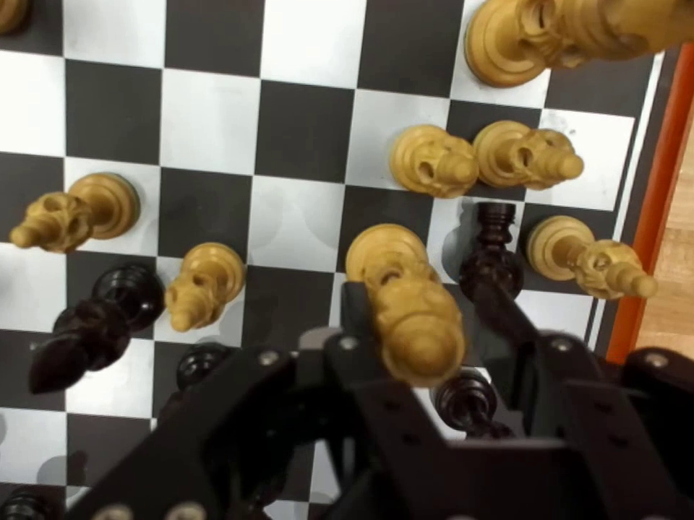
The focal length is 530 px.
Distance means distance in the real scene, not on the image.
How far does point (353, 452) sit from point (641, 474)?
0.155ft

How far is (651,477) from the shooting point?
78 mm

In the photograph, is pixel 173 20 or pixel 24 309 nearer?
pixel 173 20

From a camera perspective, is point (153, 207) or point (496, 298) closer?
point (496, 298)

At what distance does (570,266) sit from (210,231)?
0.486ft

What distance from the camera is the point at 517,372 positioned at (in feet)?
0.454

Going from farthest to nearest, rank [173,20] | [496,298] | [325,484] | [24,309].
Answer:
[325,484] → [24,309] → [173,20] → [496,298]

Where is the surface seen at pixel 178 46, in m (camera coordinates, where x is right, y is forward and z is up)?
(-0.067, 0.210, 0.085)

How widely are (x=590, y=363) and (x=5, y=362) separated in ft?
0.789

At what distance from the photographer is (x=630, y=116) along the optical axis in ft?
0.744

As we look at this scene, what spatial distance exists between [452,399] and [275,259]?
10.1cm

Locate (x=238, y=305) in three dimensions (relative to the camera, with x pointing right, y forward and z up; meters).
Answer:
(-0.049, 0.236, -0.020)

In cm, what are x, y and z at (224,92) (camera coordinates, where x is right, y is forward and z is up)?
(-5.0, 21.5, 6.9)

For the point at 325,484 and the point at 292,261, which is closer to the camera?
the point at 292,261

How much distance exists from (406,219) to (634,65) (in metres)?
0.112

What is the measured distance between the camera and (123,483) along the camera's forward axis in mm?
81

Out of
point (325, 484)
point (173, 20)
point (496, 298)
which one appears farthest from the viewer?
point (325, 484)

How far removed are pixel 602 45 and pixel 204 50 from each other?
0.146 meters

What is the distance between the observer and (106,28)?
0.207m

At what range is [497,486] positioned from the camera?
0.272 ft

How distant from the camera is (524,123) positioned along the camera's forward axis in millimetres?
225

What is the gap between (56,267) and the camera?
0.228 m

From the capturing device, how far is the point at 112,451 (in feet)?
0.819
